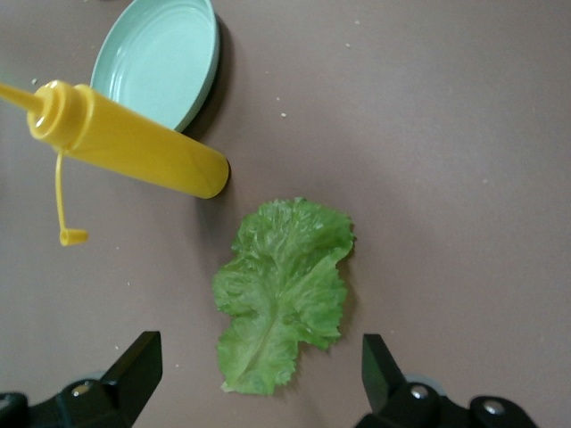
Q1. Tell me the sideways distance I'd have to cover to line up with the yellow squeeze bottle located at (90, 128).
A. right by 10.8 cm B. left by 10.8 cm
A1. B

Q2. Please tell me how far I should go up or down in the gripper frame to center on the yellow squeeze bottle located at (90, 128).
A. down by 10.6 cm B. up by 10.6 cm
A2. B

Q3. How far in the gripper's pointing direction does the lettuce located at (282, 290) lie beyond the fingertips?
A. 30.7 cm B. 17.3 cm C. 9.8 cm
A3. C

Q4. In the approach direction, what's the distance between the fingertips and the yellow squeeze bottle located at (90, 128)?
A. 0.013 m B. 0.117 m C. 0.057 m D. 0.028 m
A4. C

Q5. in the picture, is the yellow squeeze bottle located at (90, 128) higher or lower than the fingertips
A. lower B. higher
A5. B

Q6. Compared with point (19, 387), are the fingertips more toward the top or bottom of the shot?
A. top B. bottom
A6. A

